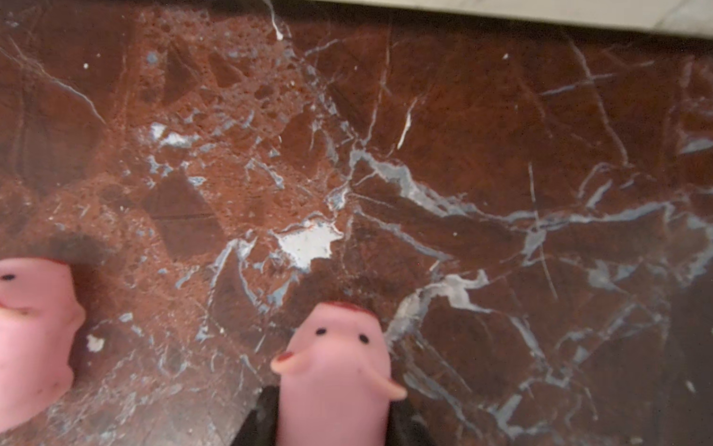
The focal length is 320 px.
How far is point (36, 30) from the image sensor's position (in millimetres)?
121

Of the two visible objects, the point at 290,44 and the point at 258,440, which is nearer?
the point at 258,440

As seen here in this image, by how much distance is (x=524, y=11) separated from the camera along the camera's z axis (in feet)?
0.229

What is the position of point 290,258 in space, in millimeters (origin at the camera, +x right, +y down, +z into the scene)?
(-23, 12, 109)

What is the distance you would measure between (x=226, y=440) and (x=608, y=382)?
0.120 meters

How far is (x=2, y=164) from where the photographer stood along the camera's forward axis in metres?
0.110

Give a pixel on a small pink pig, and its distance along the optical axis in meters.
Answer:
[333, 354], 0.082 meters

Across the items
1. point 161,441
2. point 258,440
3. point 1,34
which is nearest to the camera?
point 258,440

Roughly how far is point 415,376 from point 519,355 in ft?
0.111

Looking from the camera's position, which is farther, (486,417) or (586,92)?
(586,92)

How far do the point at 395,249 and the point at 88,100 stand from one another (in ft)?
0.425

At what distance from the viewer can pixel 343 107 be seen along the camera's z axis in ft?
0.395

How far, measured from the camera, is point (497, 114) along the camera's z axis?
12.3 centimetres

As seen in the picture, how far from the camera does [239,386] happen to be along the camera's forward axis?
10.1 centimetres

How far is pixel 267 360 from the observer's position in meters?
0.103

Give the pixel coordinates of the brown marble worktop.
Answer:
(525, 179)

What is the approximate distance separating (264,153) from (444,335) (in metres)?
0.086

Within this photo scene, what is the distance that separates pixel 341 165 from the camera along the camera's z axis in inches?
4.58

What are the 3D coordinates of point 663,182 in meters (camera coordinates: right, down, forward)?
(0.105, -0.013, 0.121)
